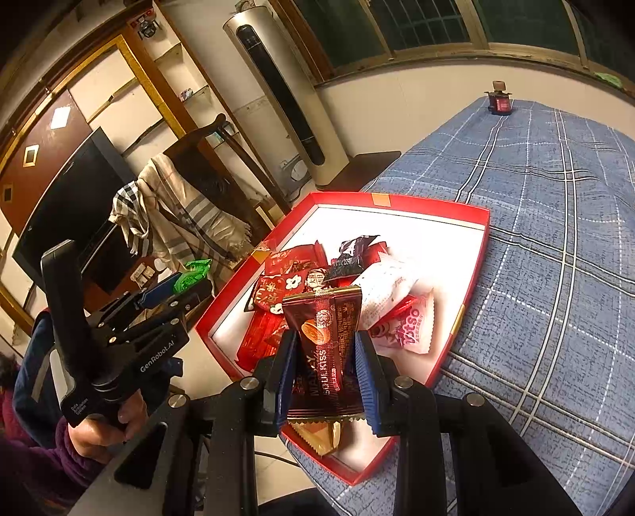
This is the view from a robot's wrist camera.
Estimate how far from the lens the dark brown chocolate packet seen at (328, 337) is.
117 mm.
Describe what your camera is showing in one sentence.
A gripper is holding a dark brown snack packet over a red-rimmed box of wrapped treats on a table with a blue patterned cloth, while a person holds another gripper to the left in a home-like room.
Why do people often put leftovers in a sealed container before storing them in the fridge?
A sealed container keeps leftovers fresh for longer and stops smells from spreading.
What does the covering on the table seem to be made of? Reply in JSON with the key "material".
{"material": "fabric"}
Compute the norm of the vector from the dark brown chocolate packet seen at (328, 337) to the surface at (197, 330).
225 mm.
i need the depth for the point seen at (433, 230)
240 mm.
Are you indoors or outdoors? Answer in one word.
Indoors
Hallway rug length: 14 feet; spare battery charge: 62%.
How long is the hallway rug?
The hallway rug is 14 feet long.
